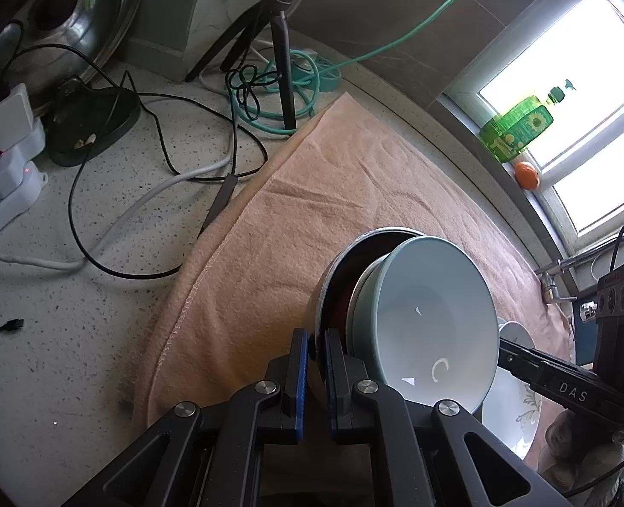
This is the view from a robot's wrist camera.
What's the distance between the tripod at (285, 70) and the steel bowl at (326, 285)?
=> I get 0.258 m.
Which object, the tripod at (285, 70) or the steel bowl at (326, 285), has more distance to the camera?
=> That would be the tripod.
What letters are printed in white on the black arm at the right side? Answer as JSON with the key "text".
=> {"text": "DAS"}
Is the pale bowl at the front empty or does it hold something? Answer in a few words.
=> It is empty
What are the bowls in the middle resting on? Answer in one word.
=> towel
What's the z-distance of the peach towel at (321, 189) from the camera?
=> It's about 0.246 m away.
